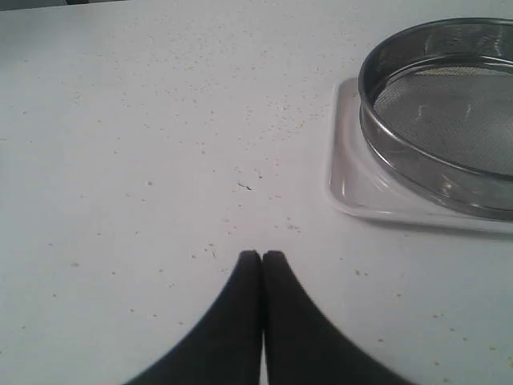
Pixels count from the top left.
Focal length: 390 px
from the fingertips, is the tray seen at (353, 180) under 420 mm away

yes

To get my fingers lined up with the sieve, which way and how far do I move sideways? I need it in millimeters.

right: 180

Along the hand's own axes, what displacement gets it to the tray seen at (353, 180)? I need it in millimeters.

right: 78; down: 46; forward: 200

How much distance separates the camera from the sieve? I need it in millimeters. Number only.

374

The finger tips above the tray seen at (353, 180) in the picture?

no

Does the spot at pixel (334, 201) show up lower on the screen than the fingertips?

no

